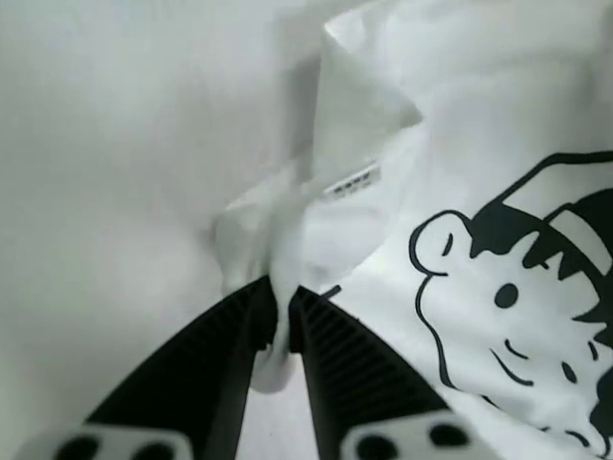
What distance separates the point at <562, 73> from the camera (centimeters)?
around 15.5 centimeters
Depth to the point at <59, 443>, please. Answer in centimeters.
around 7.0 centimeters
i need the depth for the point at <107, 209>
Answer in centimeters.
around 18.9 centimeters
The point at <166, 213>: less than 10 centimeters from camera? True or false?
false
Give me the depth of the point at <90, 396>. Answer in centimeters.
around 21.9 centimeters
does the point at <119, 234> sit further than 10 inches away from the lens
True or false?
false
